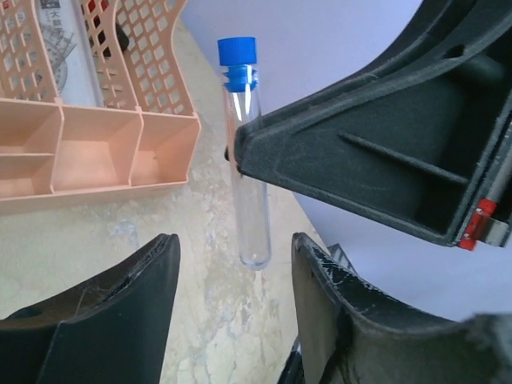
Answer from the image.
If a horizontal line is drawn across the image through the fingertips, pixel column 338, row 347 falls below it.
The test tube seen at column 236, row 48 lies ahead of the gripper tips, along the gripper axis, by 2.8cm.
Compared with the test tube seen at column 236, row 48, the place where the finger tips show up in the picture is lower.
